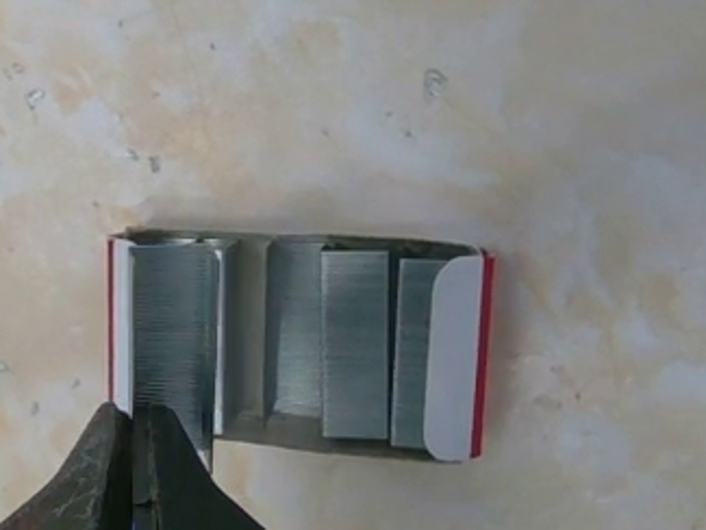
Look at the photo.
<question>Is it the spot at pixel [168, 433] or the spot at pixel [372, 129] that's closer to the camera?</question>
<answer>The spot at pixel [168, 433].</answer>
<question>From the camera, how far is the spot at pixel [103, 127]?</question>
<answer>Approximately 7.2 inches.</answer>
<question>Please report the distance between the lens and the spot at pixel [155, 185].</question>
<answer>Approximately 7.3 inches.</answer>
